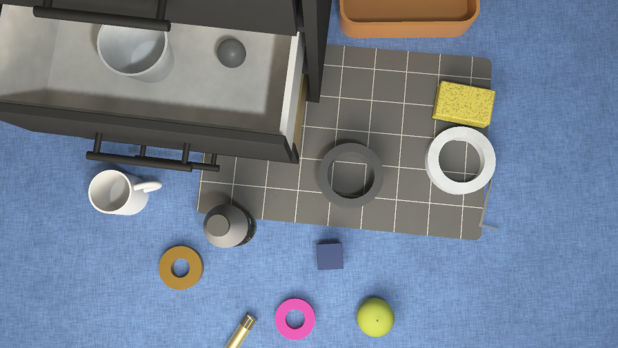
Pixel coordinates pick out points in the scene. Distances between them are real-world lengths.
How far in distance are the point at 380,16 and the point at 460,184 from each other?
0.33 meters

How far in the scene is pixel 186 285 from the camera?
84.5 cm

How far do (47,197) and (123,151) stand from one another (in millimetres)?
151

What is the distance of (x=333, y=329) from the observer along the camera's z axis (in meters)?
0.85

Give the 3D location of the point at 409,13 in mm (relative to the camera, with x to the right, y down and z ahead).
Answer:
(176, -282, 903)

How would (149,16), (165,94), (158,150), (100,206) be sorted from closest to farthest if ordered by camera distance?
(149,16), (165,94), (100,206), (158,150)

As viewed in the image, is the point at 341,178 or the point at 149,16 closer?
the point at 149,16

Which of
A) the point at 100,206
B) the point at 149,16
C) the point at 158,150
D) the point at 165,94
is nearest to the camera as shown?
the point at 149,16

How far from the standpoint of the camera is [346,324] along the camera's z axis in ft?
2.79

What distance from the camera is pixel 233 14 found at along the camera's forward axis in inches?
20.66

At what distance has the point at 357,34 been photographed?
0.89m

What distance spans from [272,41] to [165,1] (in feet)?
0.80

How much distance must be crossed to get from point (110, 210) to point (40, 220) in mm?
143

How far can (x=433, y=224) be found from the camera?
86.3 cm

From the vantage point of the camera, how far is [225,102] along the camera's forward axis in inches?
28.25

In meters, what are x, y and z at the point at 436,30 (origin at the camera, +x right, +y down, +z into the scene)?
(0.214, -0.242, 0.867)

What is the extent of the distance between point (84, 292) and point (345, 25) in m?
0.63

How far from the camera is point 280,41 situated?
725 mm

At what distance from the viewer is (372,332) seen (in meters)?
0.80

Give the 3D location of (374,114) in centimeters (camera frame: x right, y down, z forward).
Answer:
(11.4, -10.3, 88.6)

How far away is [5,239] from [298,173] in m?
0.52

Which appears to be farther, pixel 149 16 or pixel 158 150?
pixel 158 150

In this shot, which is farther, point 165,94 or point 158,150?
point 158,150
